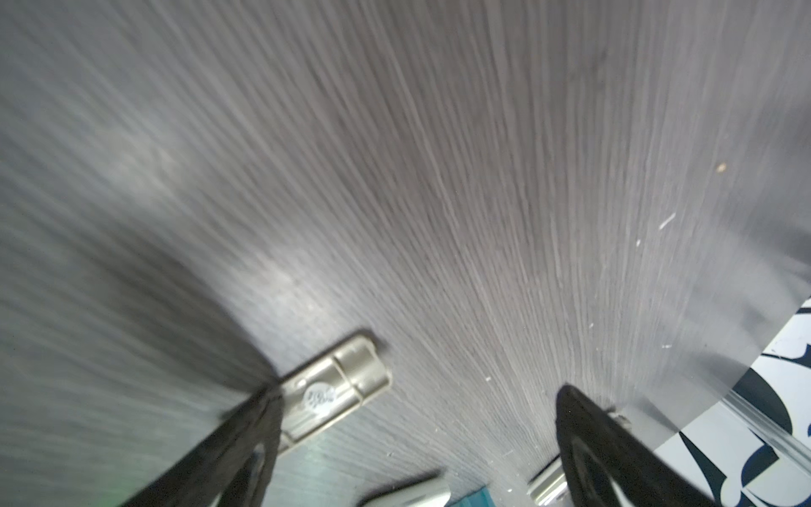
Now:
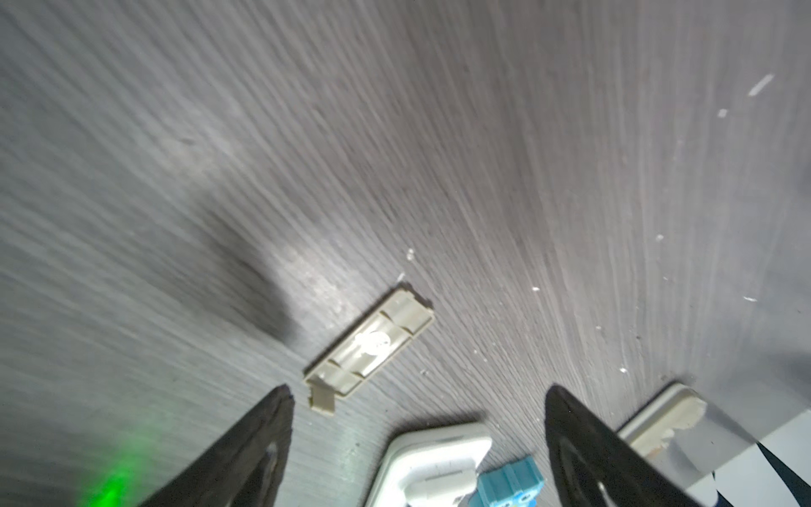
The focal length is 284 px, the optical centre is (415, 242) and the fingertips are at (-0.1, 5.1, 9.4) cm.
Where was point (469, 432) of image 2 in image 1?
[431, 490]
